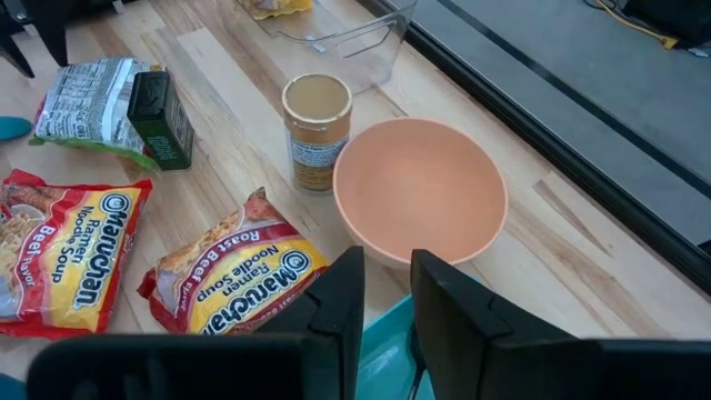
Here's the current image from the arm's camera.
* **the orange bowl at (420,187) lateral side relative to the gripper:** right
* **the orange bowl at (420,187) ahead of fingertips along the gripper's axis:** 0.256m
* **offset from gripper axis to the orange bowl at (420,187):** 0.055m right, then 0.061m down
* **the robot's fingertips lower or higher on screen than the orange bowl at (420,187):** lower
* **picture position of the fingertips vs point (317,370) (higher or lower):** higher
